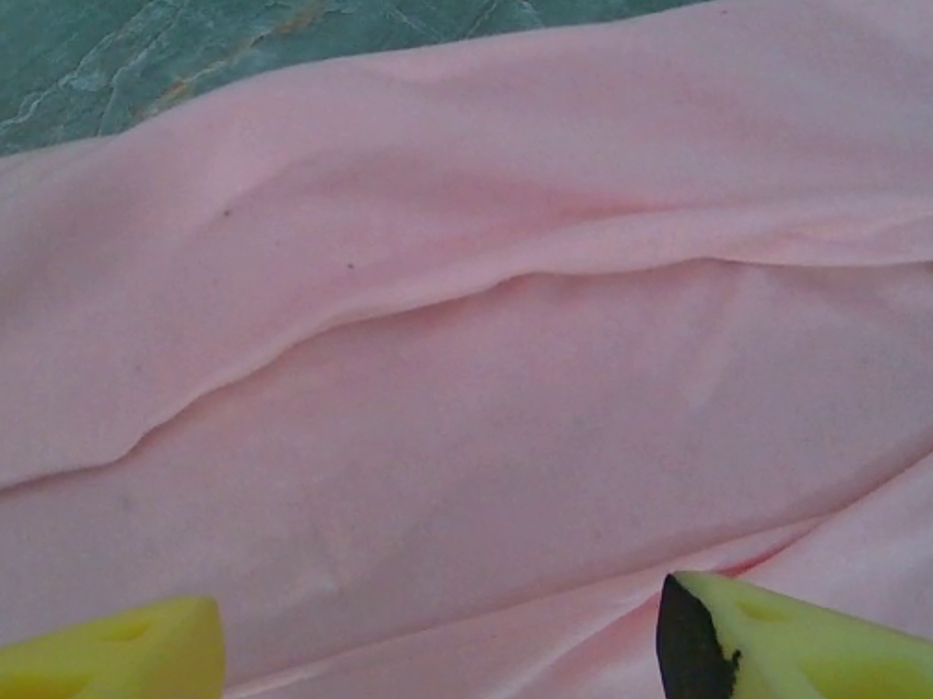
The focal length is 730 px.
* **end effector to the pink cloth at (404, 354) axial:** 10.3 cm
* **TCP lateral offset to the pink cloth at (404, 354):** left: 0.9 cm
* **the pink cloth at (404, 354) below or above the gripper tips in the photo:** above
